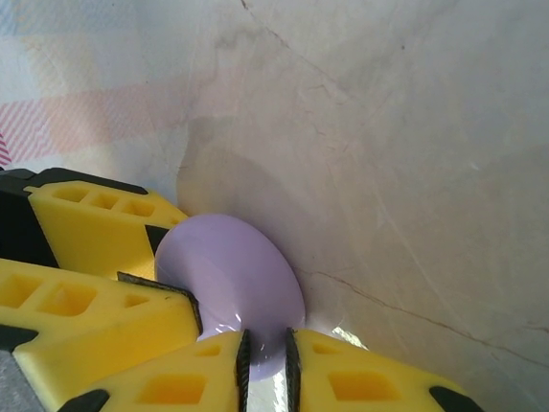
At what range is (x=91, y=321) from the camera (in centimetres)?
8.0

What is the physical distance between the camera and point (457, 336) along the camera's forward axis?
70 mm

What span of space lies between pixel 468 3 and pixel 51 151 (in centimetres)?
30.6

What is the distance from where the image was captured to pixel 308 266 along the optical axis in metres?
0.10

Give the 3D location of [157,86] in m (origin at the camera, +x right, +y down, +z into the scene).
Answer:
(-0.039, -0.040, 0.124)

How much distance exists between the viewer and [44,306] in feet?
0.27

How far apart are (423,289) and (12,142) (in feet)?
1.62

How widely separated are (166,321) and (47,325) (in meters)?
0.03

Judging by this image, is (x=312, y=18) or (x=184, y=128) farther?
(x=184, y=128)

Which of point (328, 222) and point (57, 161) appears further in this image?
point (57, 161)

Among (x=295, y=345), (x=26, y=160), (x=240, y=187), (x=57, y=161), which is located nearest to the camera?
(x=295, y=345)

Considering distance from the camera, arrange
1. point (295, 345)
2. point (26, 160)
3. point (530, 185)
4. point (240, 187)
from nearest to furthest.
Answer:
point (530, 185)
point (295, 345)
point (240, 187)
point (26, 160)

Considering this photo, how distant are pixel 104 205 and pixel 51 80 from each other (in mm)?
137

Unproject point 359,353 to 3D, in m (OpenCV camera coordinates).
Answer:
(0.017, 0.029, 0.075)

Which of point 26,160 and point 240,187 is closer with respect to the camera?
point 240,187

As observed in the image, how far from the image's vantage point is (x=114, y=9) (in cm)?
12.8

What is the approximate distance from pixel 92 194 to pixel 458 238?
112 mm

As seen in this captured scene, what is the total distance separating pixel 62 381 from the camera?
0.244 feet

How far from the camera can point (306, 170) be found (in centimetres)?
8.5

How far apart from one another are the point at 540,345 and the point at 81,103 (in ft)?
0.67

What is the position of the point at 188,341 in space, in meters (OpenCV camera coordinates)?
(-0.023, 0.036, 0.098)

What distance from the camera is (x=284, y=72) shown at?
0.08m

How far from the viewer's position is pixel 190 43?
0.10 m
